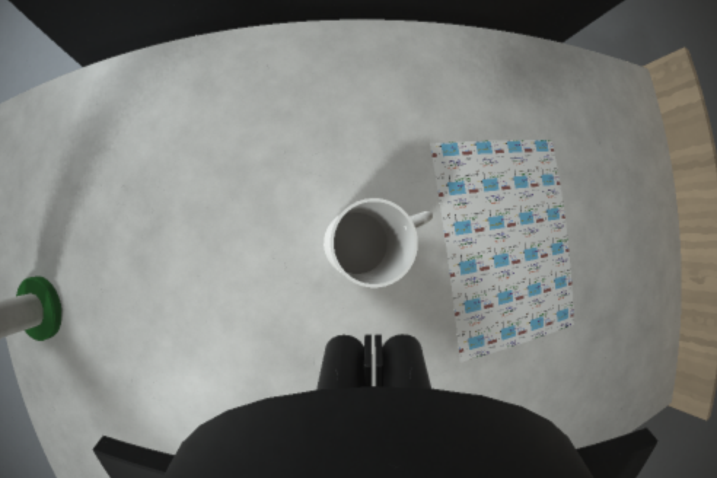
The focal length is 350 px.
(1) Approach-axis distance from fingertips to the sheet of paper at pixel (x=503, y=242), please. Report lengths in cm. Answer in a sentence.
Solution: The remaining forward travel before the fingers are even with the sheet of paper at pixel (x=503, y=242) is 34.3 centimeters.
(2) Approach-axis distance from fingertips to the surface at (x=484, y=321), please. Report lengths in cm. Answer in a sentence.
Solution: The remaining forward travel before the fingers are even with the surface at (x=484, y=321) is 31.0 centimeters.
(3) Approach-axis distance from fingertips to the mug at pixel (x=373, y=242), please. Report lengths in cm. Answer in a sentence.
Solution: The remaining forward travel before the fingers are even with the mug at pixel (x=373, y=242) is 30.7 centimeters.
